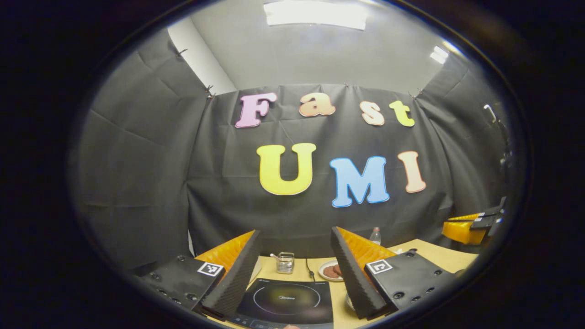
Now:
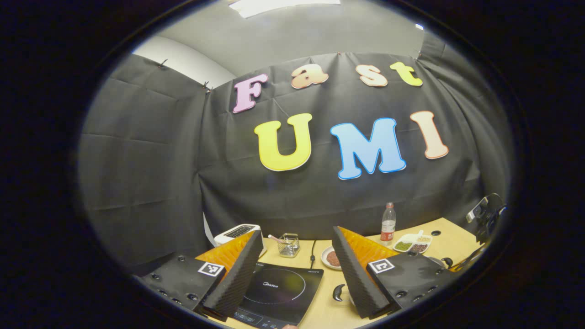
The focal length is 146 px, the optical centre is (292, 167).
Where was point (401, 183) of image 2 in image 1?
[384, 212]
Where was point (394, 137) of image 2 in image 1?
[383, 174]
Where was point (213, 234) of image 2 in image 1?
[195, 250]
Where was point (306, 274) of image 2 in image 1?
[313, 286]
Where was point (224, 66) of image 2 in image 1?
[228, 72]
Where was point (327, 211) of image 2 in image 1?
[319, 233]
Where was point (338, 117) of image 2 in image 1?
[338, 150]
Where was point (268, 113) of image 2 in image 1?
[273, 135]
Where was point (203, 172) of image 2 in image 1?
[192, 183]
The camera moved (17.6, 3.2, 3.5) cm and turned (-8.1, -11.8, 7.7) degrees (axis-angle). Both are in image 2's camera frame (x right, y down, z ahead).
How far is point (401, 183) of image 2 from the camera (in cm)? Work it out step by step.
Match in image 1: (384, 212)
Lens distortion: too large to triangulate
Depth ≈ 59.7 cm
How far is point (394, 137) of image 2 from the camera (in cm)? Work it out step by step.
Match in image 1: (383, 174)
Lens distortion: too large to triangulate
Depth ≈ 62.9 cm
